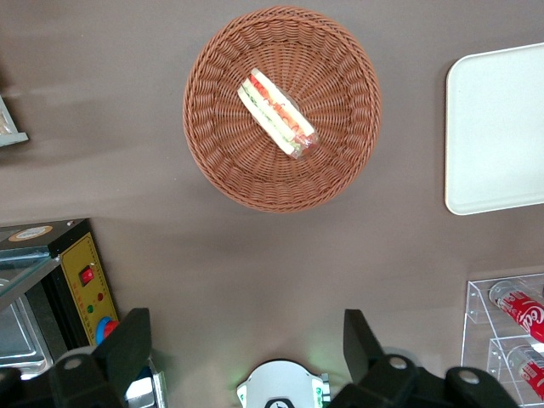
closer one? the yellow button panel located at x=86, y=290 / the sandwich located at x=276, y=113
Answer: the sandwich
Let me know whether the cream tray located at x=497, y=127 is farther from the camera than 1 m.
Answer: no
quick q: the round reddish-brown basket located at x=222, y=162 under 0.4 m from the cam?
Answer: no
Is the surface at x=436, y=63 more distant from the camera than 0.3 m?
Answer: yes
